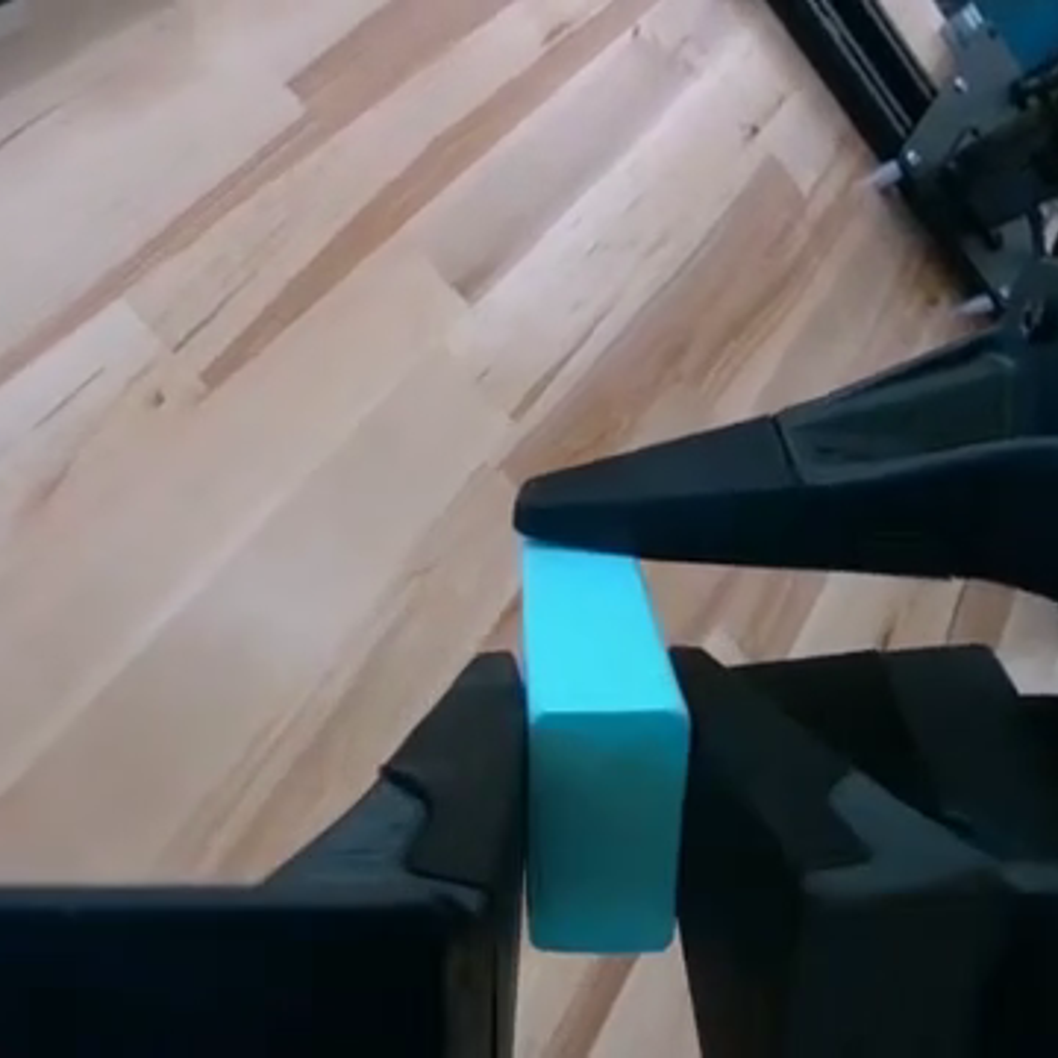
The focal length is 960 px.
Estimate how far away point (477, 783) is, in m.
0.07
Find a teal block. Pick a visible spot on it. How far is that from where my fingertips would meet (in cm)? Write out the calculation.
Where the fingertips would meet: at (594, 704), depth ≈ 11.0 cm
Teal block: at (595, 692), depth ≈ 8.6 cm
Ahead = object depth - fingertip depth = 8.6 - 11.0 = -2.4 cm
Right of the fingertips ≈ -0.2 cm
Down from the fingertips ≈ -0.5 cm
Distance = sqrt(ahead^2 + right^2 + down^2) = sqrt((-2.4)^2 + (-0.2)^2 + (-0.5)^2) = 2.5 cm
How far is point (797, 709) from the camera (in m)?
0.14
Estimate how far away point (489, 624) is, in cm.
36.6
